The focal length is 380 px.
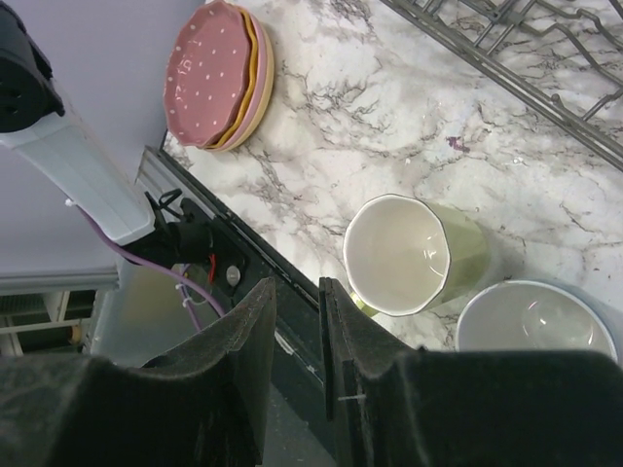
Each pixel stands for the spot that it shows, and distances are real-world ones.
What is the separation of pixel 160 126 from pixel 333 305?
754 millimetres

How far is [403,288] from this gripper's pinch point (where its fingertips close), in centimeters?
16.2

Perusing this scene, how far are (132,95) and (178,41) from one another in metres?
0.19

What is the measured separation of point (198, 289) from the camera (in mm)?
588

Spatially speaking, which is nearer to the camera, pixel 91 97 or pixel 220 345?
pixel 220 345

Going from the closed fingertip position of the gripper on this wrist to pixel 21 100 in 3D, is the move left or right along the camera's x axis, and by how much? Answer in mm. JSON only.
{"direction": "left", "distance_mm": 210}

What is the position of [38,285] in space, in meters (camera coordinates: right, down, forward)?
(-0.531, 0.095, 0.725)

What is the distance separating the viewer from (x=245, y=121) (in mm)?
490

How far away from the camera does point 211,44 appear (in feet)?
1.74

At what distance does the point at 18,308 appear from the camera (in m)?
2.30

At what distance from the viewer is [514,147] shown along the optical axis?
0.32m

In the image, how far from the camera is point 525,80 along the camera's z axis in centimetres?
31.3

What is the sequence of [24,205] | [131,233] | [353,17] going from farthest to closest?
[24,205] → [131,233] → [353,17]

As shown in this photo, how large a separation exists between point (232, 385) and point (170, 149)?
0.70 metres

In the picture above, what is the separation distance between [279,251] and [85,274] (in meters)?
0.53

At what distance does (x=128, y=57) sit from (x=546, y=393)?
0.78m

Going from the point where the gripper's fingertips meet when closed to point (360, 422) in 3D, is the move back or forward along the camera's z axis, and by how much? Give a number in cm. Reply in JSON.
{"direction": "back", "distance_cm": 9.4}

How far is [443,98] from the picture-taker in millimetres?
359

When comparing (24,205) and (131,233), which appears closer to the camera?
(131,233)

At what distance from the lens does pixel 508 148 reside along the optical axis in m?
0.32

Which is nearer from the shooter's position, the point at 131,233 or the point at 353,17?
the point at 353,17

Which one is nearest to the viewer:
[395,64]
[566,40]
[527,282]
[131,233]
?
[527,282]

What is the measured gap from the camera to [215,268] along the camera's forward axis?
58.3cm

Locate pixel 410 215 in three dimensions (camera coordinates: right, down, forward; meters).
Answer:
(0.072, -0.016, 0.287)

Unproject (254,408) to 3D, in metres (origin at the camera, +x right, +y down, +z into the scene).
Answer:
(-0.016, 0.045, 0.100)

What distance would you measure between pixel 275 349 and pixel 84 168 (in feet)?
1.00

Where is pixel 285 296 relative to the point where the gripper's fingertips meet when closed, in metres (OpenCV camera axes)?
(-0.031, 0.058, 0.344)
